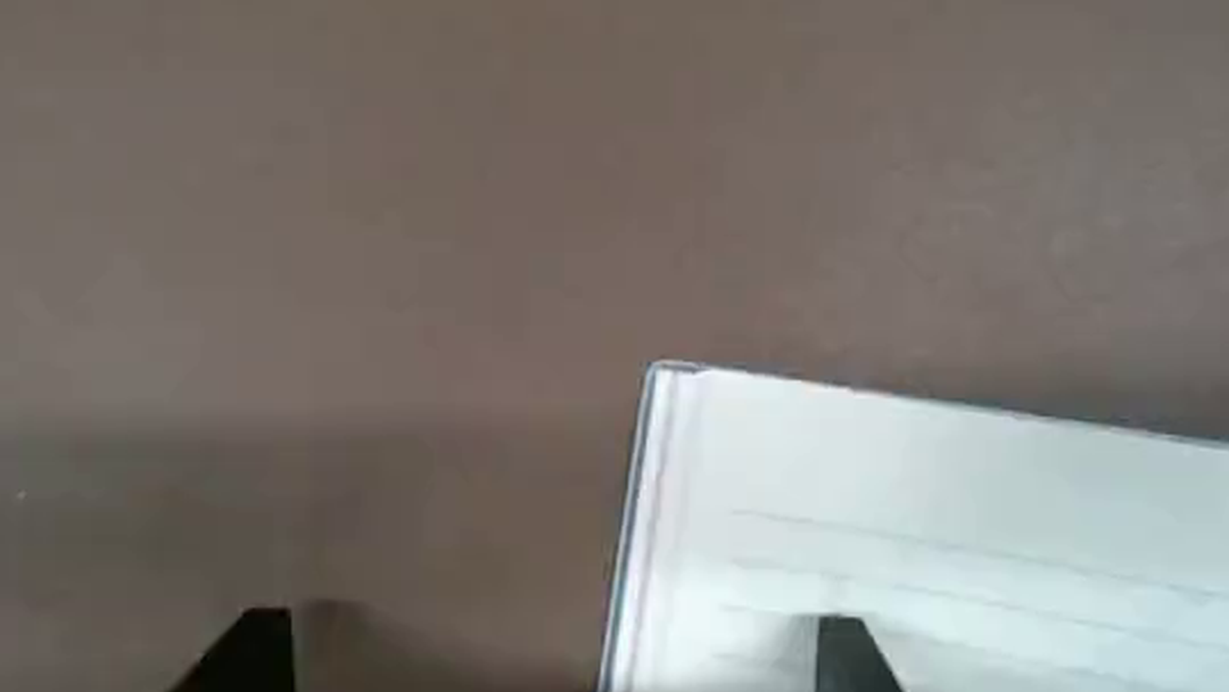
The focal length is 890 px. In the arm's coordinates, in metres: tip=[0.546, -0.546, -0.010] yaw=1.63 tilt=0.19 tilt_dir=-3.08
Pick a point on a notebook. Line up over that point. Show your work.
Notebook: at (1104, 597)
Going straight down, the gripper lands at: (558, 624)
Gap right in the image ≈ 0.088 m
Gap up in the image ≈ 0.009 m
Image right, in the arm's axes = (cos(yaw), sin(yaw)) = (cos(1.63), sin(1.63)) = (-0.059, 0.998)
Image up, in the arm's axes = (-sin(yaw), cos(yaw)) = (-0.998, -0.059)
Move = gap right × image right + gap up × image up = 0.088 × (-0.059, 0.998) + 0.009 × (-0.998, -0.059) = (-0.014, 0.087) m
New position = tip + move = (0.546, -0.546) + (-0.014, 0.087) = (0.532, -0.459) m
Length of the move = √((-0.014)² + 0.087²) = 0.088 m
Lined up before moving (within 0.02 m)? 0.088 ≥ 0.02, so no
